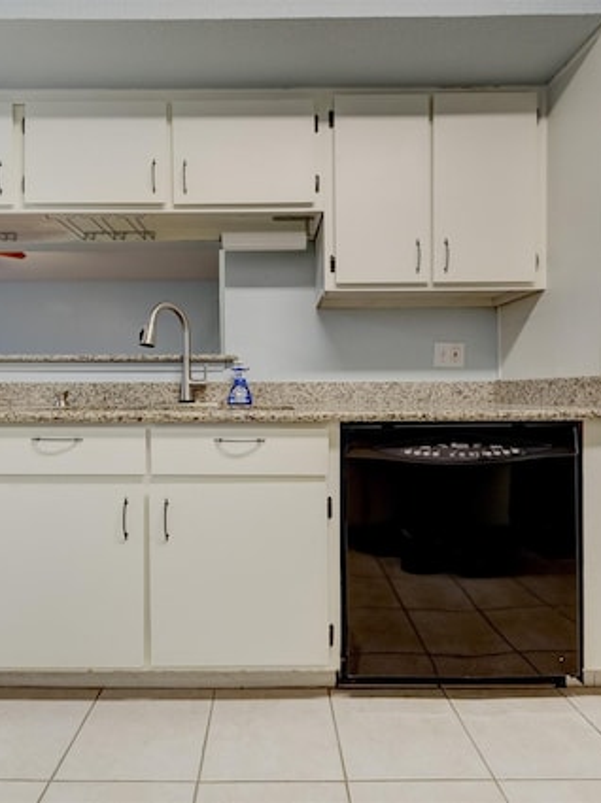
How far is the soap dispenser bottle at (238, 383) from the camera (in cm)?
221.0
